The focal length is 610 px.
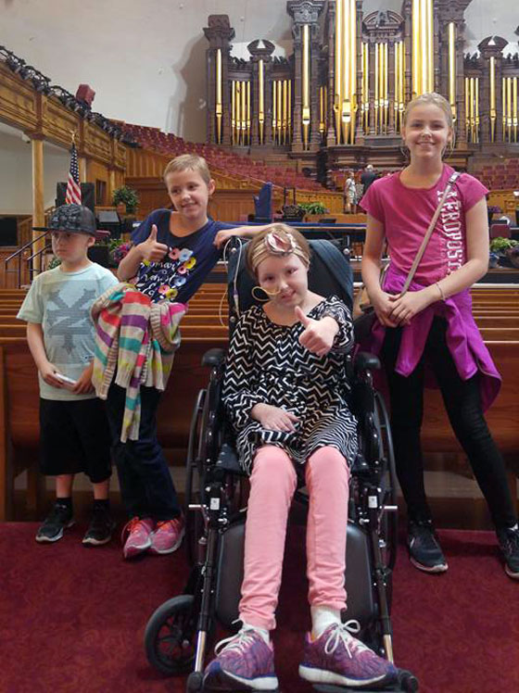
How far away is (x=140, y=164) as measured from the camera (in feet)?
37.6

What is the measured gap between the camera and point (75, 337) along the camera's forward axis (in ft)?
6.37

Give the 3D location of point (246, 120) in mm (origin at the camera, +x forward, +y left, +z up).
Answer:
(13148, 289, 4860)

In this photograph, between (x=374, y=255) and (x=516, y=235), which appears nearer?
(x=374, y=255)

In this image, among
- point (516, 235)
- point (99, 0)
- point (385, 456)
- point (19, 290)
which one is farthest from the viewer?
point (99, 0)

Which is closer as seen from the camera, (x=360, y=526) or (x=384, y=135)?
(x=360, y=526)

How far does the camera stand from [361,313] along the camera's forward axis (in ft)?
6.16

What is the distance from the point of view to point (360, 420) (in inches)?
62.7

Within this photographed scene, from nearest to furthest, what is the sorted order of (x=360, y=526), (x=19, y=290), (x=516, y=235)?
(x=360, y=526)
(x=19, y=290)
(x=516, y=235)

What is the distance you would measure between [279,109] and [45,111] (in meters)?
6.13

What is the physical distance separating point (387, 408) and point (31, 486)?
1.38 meters

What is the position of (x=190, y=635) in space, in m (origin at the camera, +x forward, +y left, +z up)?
(1.37, 0.15, -0.65)

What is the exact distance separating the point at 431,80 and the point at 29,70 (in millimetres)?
8357

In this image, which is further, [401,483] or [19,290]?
[19,290]

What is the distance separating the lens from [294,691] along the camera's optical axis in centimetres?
129

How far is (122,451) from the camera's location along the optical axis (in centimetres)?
182

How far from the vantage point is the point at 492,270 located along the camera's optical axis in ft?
16.8

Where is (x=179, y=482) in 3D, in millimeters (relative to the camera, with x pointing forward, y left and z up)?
(2604, 342, -579)

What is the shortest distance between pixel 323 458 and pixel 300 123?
12.6 m

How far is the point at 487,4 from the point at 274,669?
595 inches

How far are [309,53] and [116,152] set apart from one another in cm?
491

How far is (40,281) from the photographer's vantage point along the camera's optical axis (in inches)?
78.1

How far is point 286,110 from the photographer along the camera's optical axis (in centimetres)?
1317
